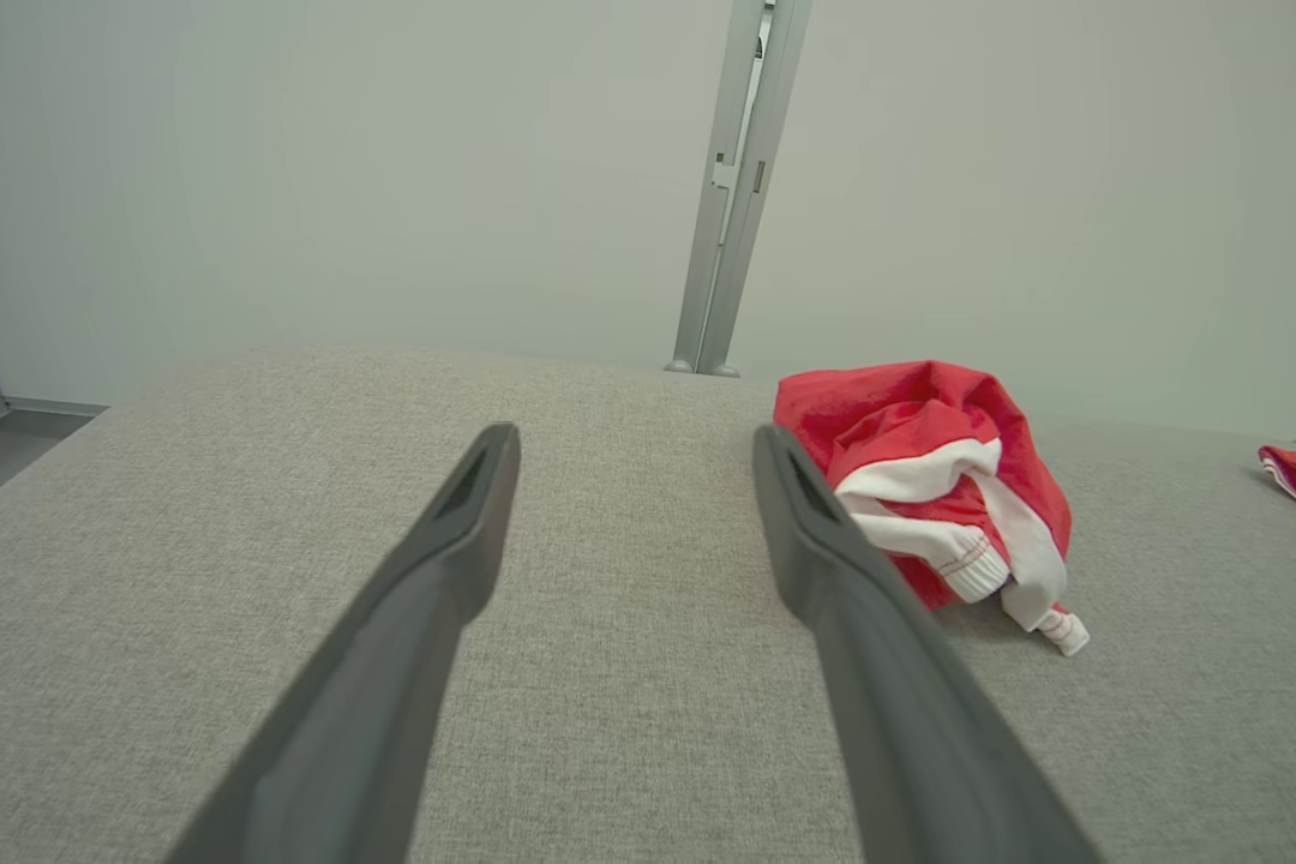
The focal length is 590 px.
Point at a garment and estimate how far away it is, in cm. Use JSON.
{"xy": [931, 469], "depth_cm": 21.2}
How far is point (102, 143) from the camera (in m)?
0.653
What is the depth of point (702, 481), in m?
0.328
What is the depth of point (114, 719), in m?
0.191
